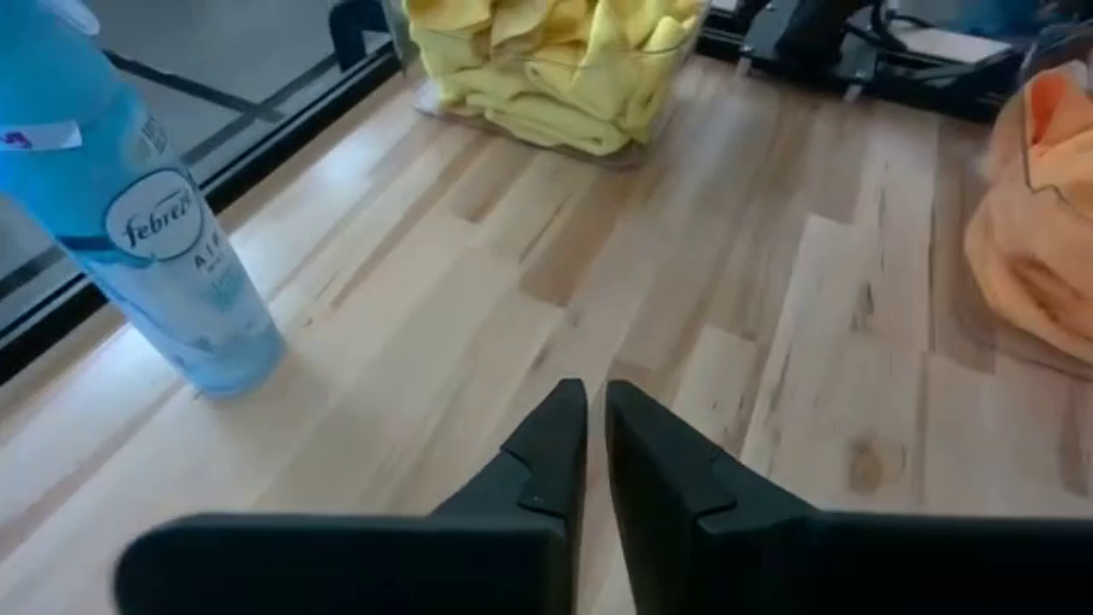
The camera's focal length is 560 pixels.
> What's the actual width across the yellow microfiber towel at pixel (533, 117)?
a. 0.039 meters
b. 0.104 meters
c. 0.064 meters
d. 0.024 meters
a. 0.039 meters
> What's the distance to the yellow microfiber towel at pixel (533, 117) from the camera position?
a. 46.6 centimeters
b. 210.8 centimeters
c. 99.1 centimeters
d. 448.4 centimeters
a. 46.6 centimeters
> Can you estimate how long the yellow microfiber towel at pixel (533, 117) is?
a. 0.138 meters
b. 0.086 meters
a. 0.138 meters
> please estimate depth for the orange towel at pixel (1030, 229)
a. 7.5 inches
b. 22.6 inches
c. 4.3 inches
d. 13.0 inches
d. 13.0 inches
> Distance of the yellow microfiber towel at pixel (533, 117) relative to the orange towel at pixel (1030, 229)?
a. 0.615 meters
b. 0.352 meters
b. 0.352 meters
